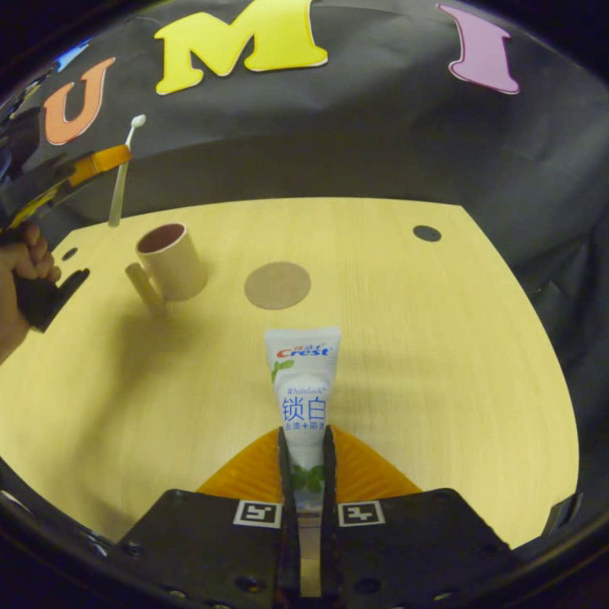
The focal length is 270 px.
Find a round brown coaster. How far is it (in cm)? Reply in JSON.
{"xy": [277, 285], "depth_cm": 37.8}
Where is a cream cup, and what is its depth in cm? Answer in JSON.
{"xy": [171, 260], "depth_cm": 31.3}
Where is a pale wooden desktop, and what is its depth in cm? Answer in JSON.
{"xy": [446, 355], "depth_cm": 29.1}
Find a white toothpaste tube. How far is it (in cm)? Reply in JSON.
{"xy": [303, 381], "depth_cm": 14.7}
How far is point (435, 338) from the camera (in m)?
0.308
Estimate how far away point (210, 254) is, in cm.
43.8
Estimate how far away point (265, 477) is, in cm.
8.9
